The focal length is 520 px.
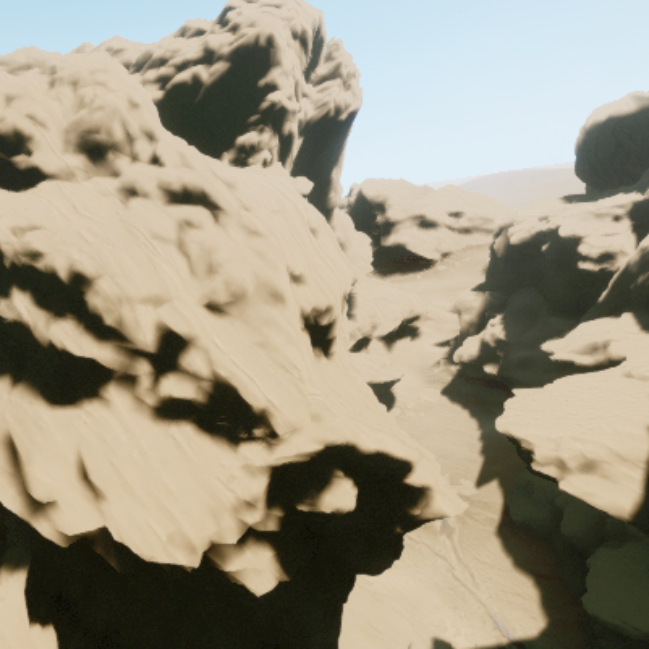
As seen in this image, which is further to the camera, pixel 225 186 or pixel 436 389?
pixel 436 389

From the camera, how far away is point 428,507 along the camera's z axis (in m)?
26.1

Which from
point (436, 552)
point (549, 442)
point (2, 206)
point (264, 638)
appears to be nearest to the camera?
point (264, 638)

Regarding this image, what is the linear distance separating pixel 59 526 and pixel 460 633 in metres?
32.6

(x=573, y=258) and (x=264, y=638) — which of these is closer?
(x=264, y=638)

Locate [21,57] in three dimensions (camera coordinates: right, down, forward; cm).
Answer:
(-3854, -3393, 6369)

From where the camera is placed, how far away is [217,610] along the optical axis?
24409 millimetres

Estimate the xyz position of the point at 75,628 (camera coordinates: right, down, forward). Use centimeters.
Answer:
(-1061, 1289, 2143)

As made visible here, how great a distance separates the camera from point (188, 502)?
2286 centimetres

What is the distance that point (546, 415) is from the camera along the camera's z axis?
3593 centimetres

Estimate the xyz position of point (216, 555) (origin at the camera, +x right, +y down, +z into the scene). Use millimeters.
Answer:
(-4812, 10144, 22511)

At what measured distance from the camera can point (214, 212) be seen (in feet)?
103

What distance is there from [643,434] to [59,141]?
4081 centimetres

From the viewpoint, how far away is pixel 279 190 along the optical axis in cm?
3580

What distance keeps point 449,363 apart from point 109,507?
55299 mm

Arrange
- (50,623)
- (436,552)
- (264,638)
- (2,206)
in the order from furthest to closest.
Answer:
(436,552) > (2,206) > (264,638) > (50,623)

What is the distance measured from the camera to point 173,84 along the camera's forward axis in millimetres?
45110

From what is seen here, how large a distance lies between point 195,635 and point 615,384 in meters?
32.8

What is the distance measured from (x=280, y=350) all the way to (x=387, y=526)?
10.3m

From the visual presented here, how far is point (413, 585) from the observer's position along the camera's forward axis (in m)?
44.6

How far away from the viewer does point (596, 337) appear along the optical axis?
49.4 metres

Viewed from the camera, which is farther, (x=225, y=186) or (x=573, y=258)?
(x=573, y=258)

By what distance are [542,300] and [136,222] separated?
51.4m
